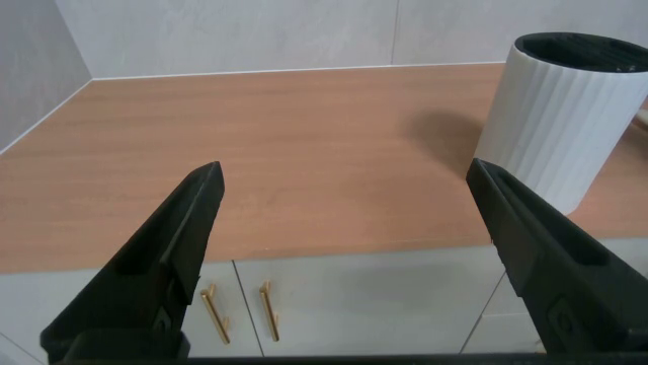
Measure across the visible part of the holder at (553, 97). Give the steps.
True size ≈ 14.1 cm
Edge pixels: (505, 67), (618, 139)
Size in pixels = √((618 − 505)² + (139 − 67)²) = 134 px
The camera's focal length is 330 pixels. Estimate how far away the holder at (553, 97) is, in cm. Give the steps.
Distance from the camera = focal length × true size / size in pixels = 330 × 14.1 / 134 = 34.7 cm
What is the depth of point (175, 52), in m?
0.796
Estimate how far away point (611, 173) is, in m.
0.511
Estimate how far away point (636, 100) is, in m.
0.316
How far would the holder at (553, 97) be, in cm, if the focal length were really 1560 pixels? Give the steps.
Distance from the camera = focal length × true size / size in pixels = 1560 × 14.1 / 134 = 164.1 cm
